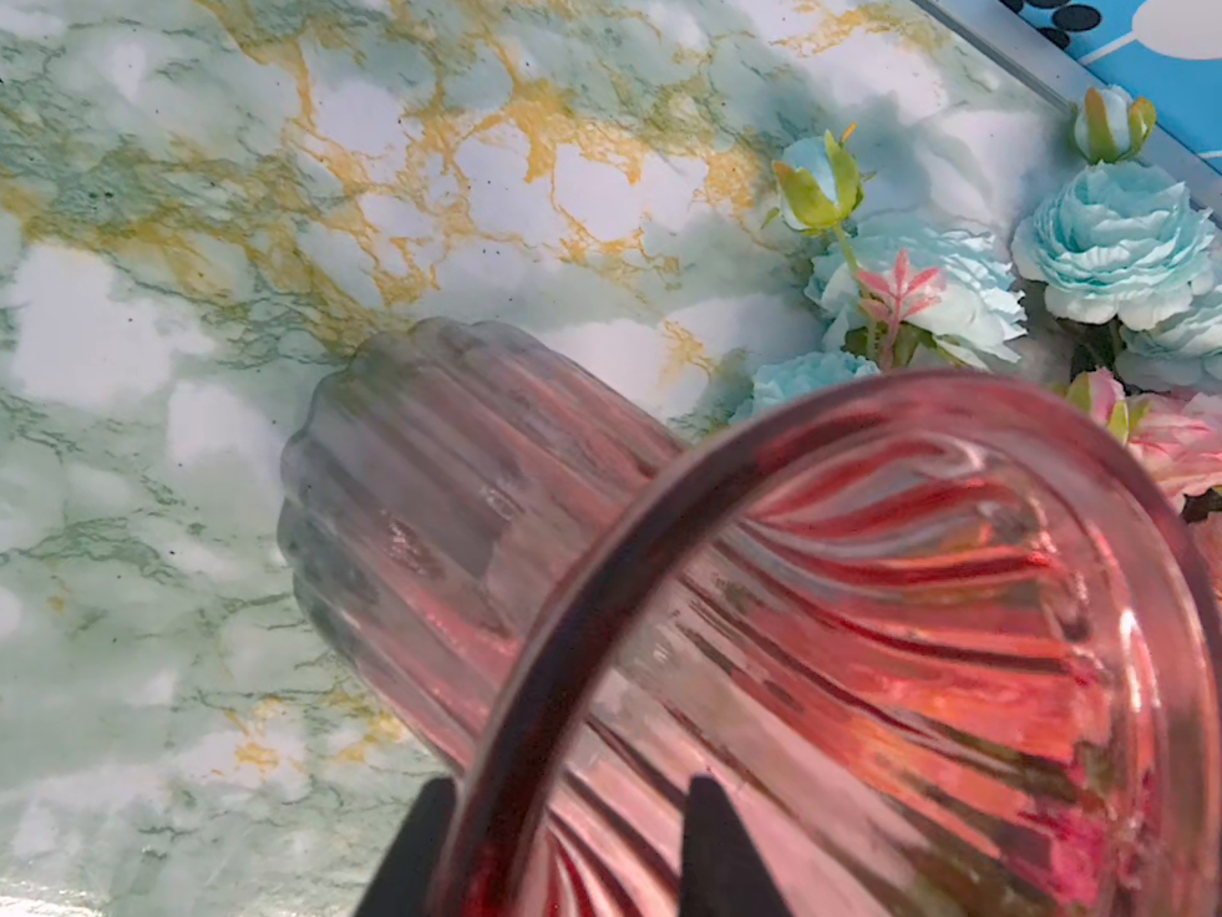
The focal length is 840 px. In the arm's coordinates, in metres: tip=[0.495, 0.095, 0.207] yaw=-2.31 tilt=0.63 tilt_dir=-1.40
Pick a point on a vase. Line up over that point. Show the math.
Vase: pixel (559, 616)
Going straight down, the gripper lands at: (321, 533)
Gap right in the image ≈ -0.010 m (measured parallel to the ground, though from here the point appears right of the landing spot)
Gap up in the image ≈ 0.029 m (measured parallel to the ground, though from here the point appears below the landing spot)
Image right, in the arm's axes = (cos(yaw), sin(yaw)) = (cos(-2.31), sin(-2.31)) = (-0.674, -0.739)
Image up, in the arm's axes = (-sin(yaw), cos(yaw)) = (0.739, -0.674)
Move = gap right × image right + gap up × image up = -0.010 × (-0.674, -0.739) + 0.029 × (0.739, -0.674) = (0.028, -0.012) m
Target = tip + move = (0.495, 0.095) + (0.028, -0.012) = (0.523, 0.083) m
Length of the move = √(0.028² + (-0.012)²) = 0.030 m
Already lined up (within 0.02 m)? 0.030 ≥ 0.02, so no
